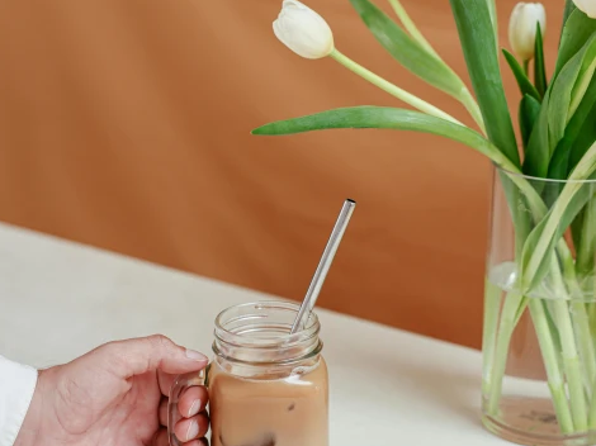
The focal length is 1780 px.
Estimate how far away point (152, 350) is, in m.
1.137
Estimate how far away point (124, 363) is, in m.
1.130
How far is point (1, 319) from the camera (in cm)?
143.9
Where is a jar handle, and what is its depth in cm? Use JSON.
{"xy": [175, 418], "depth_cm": 112.6}
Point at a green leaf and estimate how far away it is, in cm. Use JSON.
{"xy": [384, 123], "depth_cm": 116.6}
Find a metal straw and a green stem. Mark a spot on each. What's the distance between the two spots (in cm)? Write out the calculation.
Metal straw: pixel (323, 265), depth ≈ 111.2 cm
Green stem: pixel (568, 349), depth ≈ 121.3 cm
Offset in the image plane ≈ 17.9 cm
Depth offset = 121.3 − 111.2 = 10.1 cm
Straight-line distance = √(offset in the image plane² + depth offset²) = √(17.9² + 10.1²) = 20.6 cm
